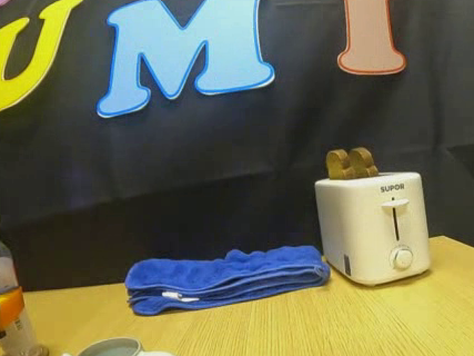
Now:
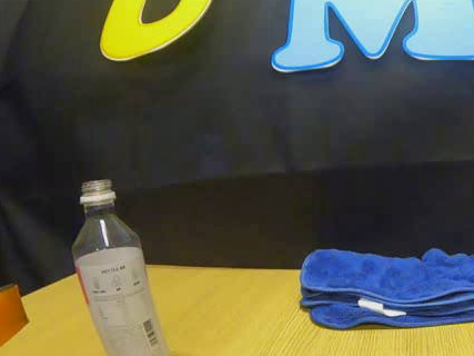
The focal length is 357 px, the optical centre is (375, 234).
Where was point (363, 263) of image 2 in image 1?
[175, 266]
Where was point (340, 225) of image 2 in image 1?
[158, 239]
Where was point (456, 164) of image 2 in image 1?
[242, 177]
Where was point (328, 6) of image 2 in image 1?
[140, 55]
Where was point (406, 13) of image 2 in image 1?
[200, 55]
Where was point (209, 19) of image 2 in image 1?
[53, 74]
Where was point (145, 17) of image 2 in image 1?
[7, 73]
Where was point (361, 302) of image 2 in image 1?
[165, 293]
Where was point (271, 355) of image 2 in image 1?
[102, 337]
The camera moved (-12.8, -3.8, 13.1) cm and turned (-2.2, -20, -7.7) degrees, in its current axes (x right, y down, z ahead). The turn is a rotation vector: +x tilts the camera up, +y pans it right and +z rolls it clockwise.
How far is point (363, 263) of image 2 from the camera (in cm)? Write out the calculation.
Match in image 1: (175, 266)
Lens distortion: too large to triangulate
Depth by eye: about 51.9 cm
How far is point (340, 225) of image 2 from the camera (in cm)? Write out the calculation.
Match in image 1: (158, 239)
Lens distortion: too large to triangulate
Depth by eye: about 57.5 cm
